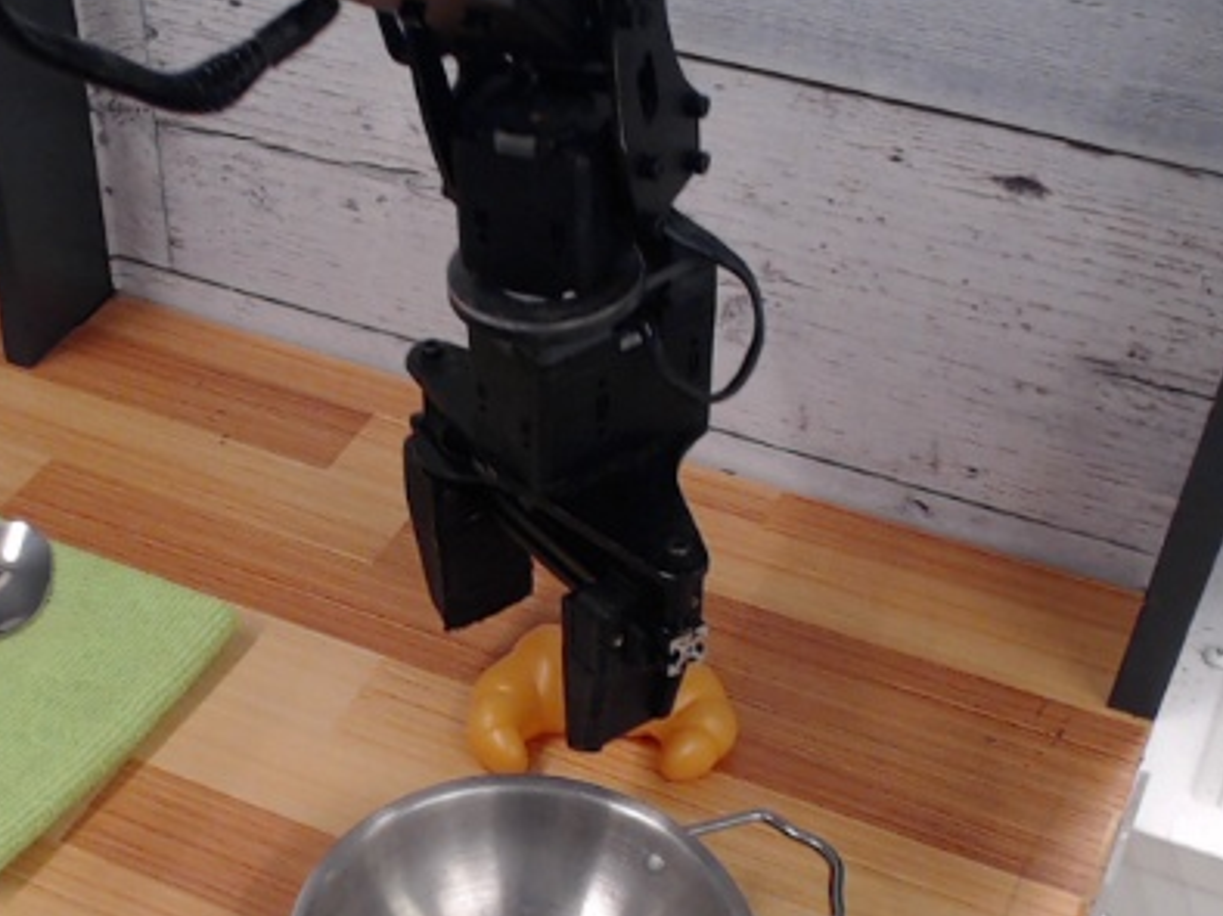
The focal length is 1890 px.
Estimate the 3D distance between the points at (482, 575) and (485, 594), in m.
0.006
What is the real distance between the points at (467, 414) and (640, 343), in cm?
4.9
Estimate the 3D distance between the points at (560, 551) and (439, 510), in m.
0.04
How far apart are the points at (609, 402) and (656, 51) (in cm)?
7.5
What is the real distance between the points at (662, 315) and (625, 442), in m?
0.03
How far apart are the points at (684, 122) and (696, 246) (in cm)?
2.9
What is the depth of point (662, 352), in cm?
39.7
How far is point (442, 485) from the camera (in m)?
0.44
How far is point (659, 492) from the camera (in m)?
0.40
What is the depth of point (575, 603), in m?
0.40
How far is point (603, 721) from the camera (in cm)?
42.2
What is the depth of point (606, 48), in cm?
34.3
